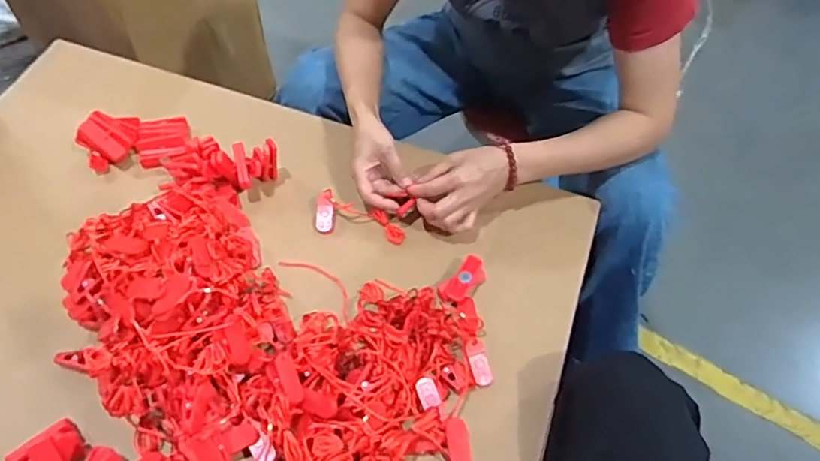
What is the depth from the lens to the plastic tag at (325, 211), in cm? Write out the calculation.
Edges: (327, 188), (324, 234)
Real size across the view ≈ 5.5 cm
Apparent size = √((327 - 324)² + (234 - 188)²) = 46 px
Focal length ≈ 580 px
Distance from the camera = focal length · real size / apparent size = 580 · 5.5 / 46 = 69.3 cm
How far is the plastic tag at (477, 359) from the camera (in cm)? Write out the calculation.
Edges: (472, 340), (487, 385)
Real size across the view ≈ 5.1 cm
Apparent size = √((487 - 472)² + (385 - 340)²) = 47 px
Distance from the camera = focal length · real size / apparent size = 580 · 5.1 / 47 = 62.9 cm
